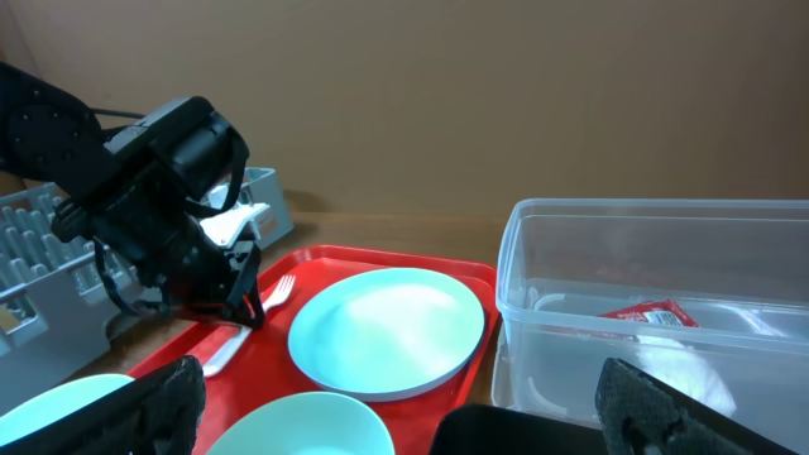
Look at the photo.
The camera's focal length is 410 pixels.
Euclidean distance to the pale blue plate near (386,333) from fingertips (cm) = 31.1
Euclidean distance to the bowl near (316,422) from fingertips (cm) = 21.5
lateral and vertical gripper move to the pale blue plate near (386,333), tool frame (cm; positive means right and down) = (-1.6, 18.8)
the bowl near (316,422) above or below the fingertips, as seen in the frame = below
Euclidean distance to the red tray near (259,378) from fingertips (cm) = 31.4
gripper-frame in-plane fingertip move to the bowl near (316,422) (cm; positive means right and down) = (-5.8, 16.6)
